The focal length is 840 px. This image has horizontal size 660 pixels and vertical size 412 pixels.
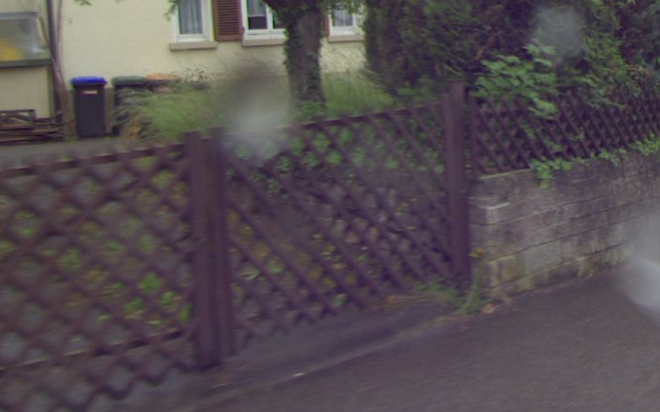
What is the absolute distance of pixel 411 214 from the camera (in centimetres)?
674

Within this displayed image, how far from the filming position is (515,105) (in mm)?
6273

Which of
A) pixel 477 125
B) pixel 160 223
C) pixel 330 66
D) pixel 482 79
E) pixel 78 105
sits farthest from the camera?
pixel 78 105

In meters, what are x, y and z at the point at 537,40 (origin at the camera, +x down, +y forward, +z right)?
(-1.33, 6.88, 1.76)

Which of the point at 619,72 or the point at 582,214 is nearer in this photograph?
the point at 582,214

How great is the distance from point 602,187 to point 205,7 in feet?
38.3

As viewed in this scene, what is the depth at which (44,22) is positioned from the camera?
628 inches

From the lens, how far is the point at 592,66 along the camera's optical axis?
23.8ft

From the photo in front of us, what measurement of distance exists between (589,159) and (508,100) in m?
1.16

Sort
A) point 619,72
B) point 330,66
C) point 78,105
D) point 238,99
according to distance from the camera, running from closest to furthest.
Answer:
point 619,72 → point 330,66 → point 238,99 → point 78,105

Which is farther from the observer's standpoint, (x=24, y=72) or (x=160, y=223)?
(x=24, y=72)

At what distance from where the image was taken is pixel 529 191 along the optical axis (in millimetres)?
6334

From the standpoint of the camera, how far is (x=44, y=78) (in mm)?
15861

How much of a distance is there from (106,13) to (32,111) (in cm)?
219

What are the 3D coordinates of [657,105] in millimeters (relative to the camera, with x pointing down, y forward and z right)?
(-932, 7902, 3238)

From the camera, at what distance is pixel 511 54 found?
247 inches

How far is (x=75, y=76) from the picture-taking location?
1617cm

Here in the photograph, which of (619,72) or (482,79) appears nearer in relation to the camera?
(482,79)

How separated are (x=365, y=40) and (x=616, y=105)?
2.36m

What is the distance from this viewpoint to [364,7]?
769 centimetres

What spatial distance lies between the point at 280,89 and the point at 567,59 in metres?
3.54

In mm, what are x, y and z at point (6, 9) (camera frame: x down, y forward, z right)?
(-3654, 16981, -6079)

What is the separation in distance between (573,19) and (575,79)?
52 cm
